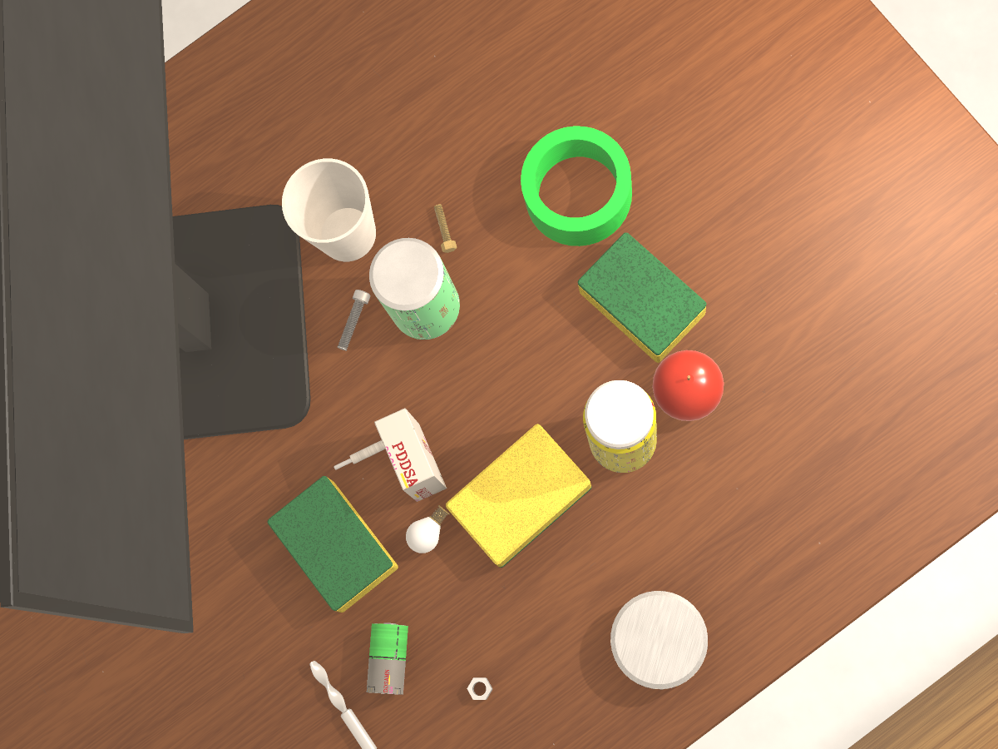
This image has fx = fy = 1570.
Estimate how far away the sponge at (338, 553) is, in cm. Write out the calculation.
Actual size ≈ 10.8 cm
Opposite edges: (296, 497), (367, 591)
Size in pixels = √((367 − 296)² + (591 − 497)²) = 118 px
Distance = focal length × actual size / size in pixels = 1570 × 10.8 / 118 = 143.7 cm
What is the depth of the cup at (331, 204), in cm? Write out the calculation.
Actual size ≈ 9.7 cm
Opposite edges: (290, 177), (375, 234)
Size in pixels = √((375 − 290)² + (234 − 177)²) = 102 px
Distance = focal length × actual size / size in pixels = 1570 × 9.7 / 102 = 149.3 cm
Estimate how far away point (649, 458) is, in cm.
143.1
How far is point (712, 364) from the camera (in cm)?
141.0
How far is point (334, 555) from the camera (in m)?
1.421
